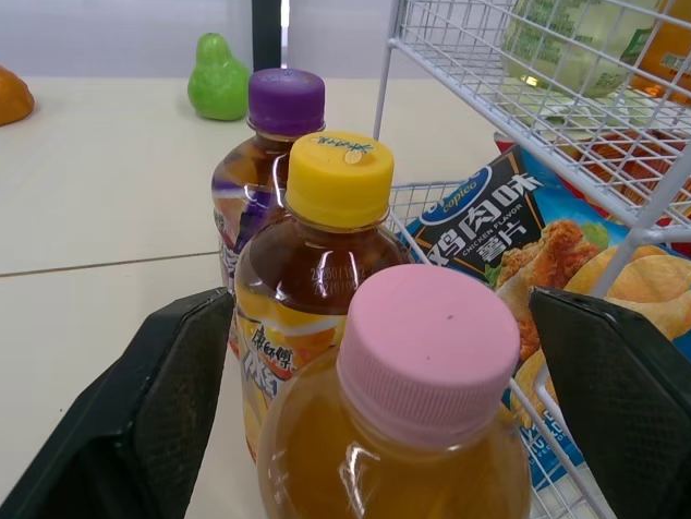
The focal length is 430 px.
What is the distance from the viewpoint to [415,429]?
2.64 inches

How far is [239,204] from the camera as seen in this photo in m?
0.176

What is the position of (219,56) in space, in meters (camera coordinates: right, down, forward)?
(-0.137, -0.221, 0.461)

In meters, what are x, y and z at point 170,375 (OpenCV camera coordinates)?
(-0.027, 0.018, 0.066)

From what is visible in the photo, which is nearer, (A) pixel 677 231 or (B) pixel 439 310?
(B) pixel 439 310

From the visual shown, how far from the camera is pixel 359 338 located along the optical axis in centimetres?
6.7

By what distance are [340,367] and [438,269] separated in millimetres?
25

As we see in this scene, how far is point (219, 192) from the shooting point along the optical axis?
0.181 m

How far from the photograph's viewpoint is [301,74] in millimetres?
157

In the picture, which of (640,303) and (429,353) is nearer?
(429,353)

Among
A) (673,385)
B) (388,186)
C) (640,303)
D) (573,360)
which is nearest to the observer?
(673,385)

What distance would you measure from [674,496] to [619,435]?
1.0 centimetres

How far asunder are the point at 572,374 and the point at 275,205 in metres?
0.122

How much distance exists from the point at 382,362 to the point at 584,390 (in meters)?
0.043

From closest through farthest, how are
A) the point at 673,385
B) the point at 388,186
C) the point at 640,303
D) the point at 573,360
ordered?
the point at 673,385, the point at 573,360, the point at 388,186, the point at 640,303

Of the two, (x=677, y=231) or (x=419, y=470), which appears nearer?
(x=419, y=470)

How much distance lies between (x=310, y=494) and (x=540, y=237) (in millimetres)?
174

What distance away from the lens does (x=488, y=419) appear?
0.069m

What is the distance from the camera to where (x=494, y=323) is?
0.223 feet

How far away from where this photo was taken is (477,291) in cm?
7.3

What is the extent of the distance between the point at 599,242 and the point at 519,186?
0.186ft

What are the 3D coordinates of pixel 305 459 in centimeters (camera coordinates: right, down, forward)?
(-0.7, 3.7, 8.0)

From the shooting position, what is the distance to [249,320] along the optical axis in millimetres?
137
